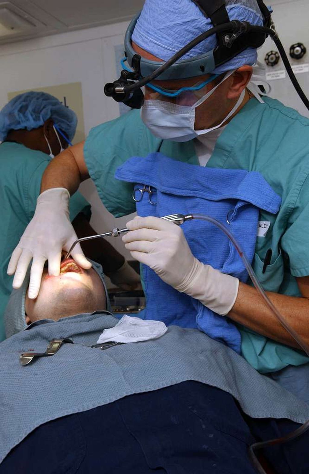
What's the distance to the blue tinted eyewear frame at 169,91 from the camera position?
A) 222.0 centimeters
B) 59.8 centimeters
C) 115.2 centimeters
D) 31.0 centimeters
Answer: C) 115.2 centimeters
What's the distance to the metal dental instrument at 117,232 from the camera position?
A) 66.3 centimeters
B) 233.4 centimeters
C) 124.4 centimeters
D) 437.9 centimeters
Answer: C) 124.4 centimeters
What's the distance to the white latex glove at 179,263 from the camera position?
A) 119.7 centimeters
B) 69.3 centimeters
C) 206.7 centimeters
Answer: A) 119.7 centimeters
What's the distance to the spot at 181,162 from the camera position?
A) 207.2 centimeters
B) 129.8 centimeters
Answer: B) 129.8 centimeters
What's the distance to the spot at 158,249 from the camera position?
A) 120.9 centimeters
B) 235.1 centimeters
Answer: A) 120.9 centimeters
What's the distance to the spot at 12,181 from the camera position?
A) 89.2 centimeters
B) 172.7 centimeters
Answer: B) 172.7 centimeters
